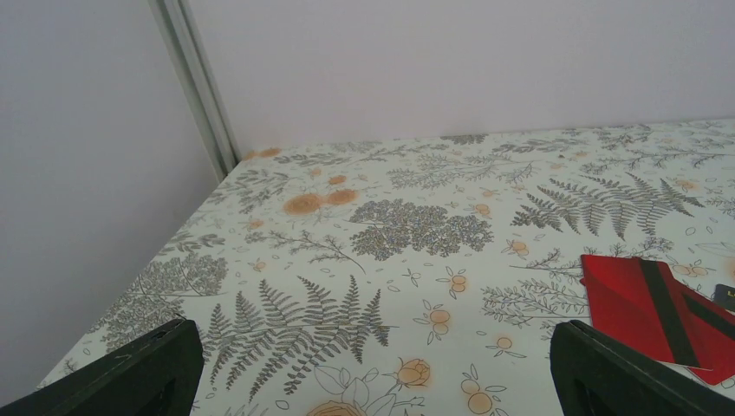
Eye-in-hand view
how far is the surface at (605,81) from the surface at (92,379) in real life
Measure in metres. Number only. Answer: 0.516
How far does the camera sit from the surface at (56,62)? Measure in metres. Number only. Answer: 0.299
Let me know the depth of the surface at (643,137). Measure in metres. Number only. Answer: 0.416
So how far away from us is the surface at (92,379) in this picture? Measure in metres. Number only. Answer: 0.067
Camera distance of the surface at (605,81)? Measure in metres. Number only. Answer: 0.429
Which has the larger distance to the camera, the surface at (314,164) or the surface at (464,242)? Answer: surface at (314,164)
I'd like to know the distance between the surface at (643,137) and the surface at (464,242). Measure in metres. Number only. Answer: 0.276
